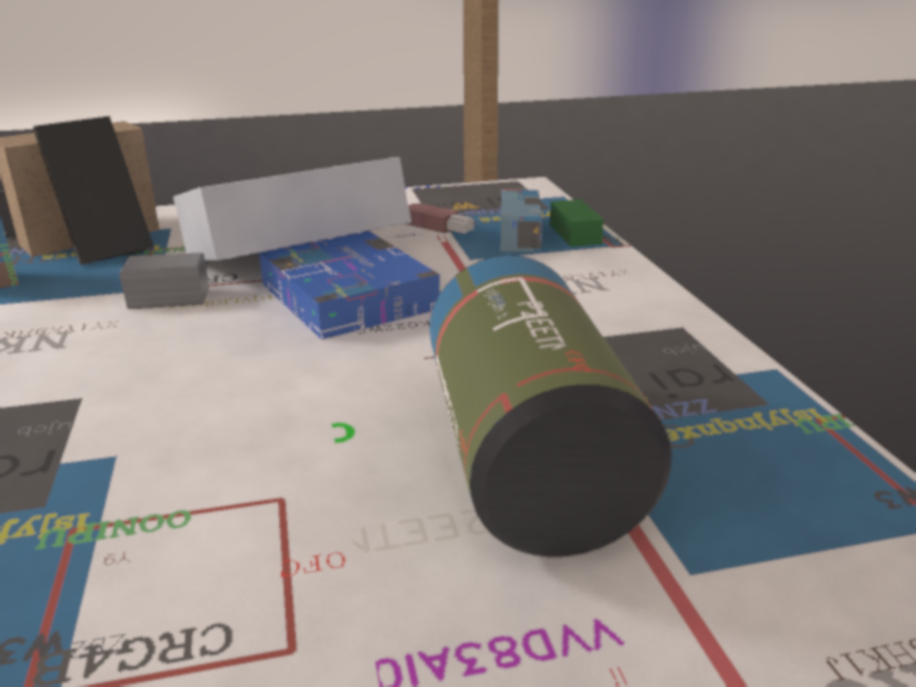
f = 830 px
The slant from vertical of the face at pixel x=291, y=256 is 90°.
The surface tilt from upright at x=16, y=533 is 90°.
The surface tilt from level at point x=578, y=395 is 45°.
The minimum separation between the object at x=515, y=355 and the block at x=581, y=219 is 18.5 cm.
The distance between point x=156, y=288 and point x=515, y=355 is 26.9 cm.
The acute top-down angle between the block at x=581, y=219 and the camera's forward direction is 11°.
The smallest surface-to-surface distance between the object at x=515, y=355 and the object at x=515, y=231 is 17.4 cm.
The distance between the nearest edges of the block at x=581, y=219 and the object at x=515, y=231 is 0.8 cm.
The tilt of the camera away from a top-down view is 64°.
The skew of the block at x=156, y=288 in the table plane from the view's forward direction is 83°.
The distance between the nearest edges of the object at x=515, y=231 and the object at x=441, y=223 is 1.9 cm.
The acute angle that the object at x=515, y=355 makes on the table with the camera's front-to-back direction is 8°.
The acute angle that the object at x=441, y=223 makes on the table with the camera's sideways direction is 36°.
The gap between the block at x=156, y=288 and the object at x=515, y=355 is 17.0 cm.
